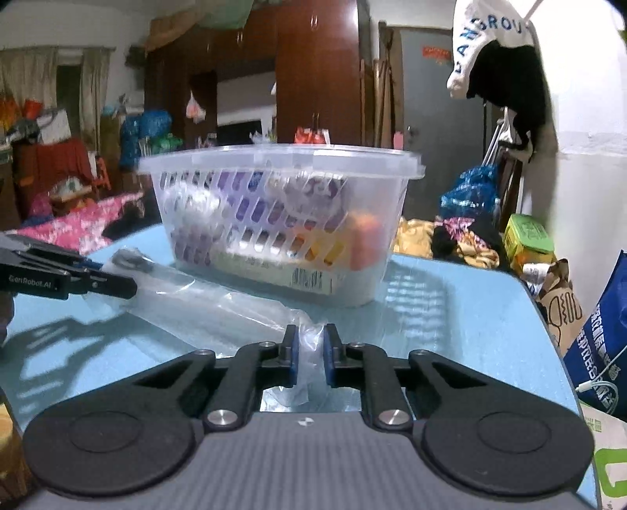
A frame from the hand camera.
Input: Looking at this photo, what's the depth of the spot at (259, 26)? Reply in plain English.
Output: Estimated at 205.2 centimeters.
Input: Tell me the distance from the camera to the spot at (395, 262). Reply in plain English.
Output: 34.1 centimeters or so.
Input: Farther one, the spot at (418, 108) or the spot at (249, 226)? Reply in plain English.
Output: The spot at (418, 108) is further.
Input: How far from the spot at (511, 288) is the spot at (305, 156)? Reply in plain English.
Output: Straight line: 26.4 centimeters.
